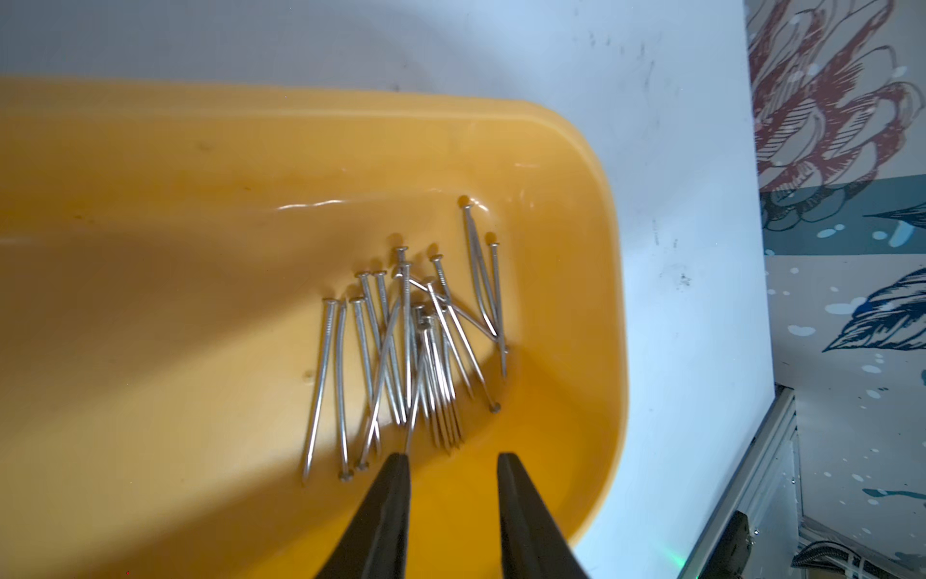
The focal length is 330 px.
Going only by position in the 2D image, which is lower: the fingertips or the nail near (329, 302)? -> the fingertips
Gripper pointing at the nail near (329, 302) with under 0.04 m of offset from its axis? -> no
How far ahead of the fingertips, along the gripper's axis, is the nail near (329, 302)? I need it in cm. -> 5.7 cm
